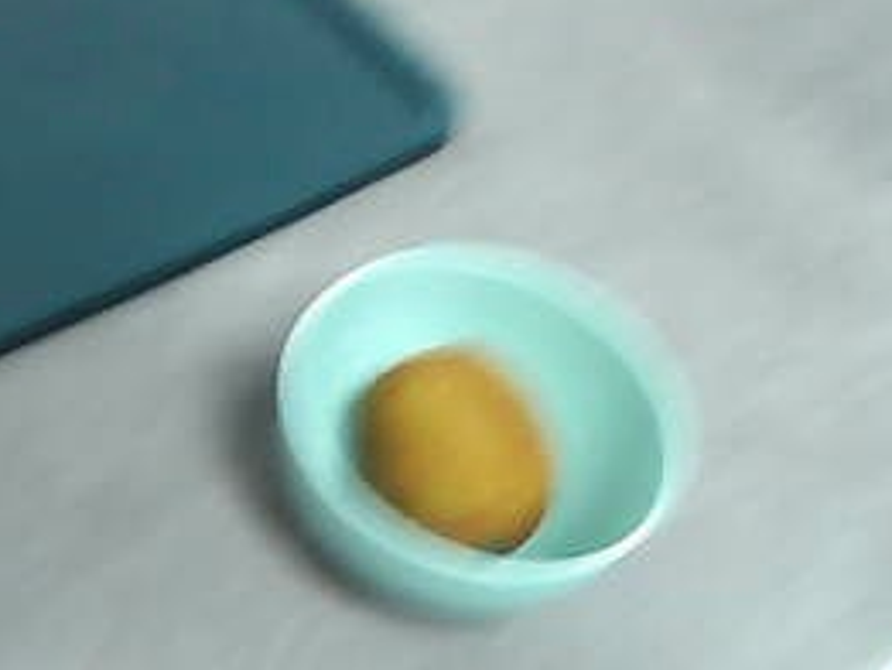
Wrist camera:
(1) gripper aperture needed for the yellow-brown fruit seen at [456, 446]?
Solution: I'd say 5.6 cm.
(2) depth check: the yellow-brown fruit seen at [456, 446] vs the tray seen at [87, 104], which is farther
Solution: The tray, I'd say.
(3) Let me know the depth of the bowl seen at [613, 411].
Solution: Around 48.9 cm.
